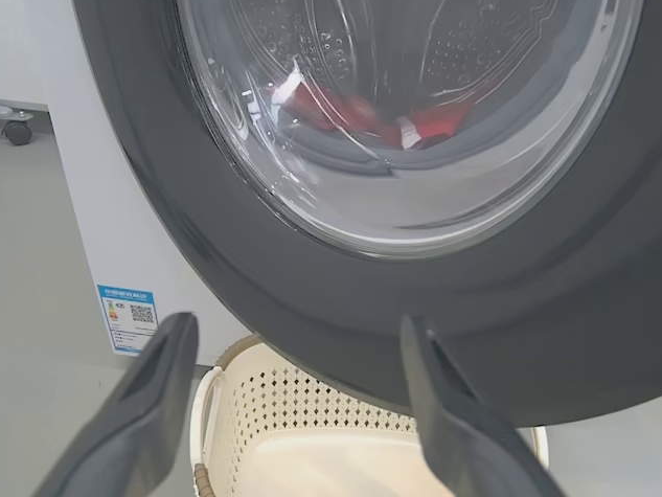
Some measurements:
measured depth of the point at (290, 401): 0.576 metres
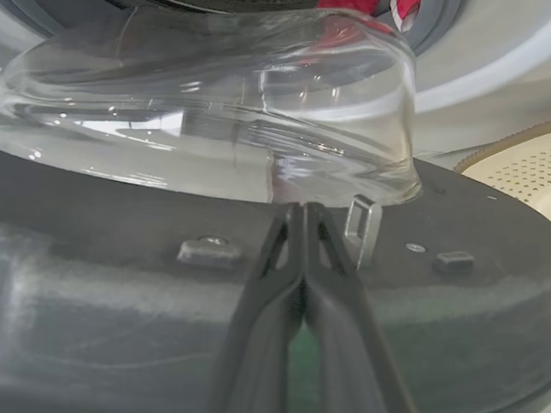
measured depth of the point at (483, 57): 0.336 metres
